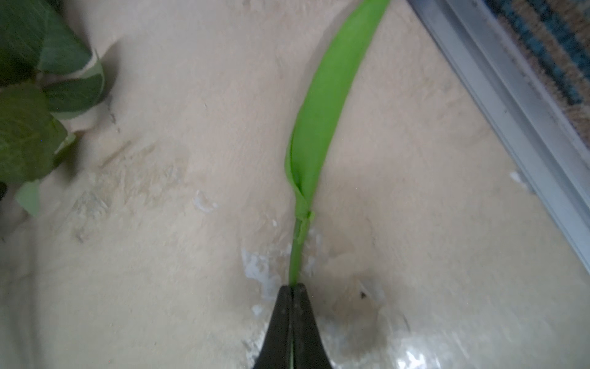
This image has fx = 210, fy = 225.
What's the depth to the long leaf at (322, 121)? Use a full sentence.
By my estimate, the long leaf at (322, 121) is 3.9 in from the camera.
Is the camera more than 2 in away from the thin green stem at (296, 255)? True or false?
true
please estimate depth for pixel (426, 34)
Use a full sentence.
Pixel (426, 34) lies at roughly 4.0 in from the camera.
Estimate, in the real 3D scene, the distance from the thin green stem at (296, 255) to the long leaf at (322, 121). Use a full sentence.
The estimated distance from the long leaf at (322, 121) to the thin green stem at (296, 255) is 2.4 in.
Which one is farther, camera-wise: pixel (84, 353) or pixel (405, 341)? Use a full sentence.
Of the pair pixel (84, 353) and pixel (405, 341), the one farther out is pixel (84, 353).
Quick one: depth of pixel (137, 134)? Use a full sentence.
The camera sees pixel (137, 134) at a depth of 4.8 in.
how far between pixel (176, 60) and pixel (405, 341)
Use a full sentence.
The direct distance between pixel (176, 60) and pixel (405, 341) works out to 7.0 in.
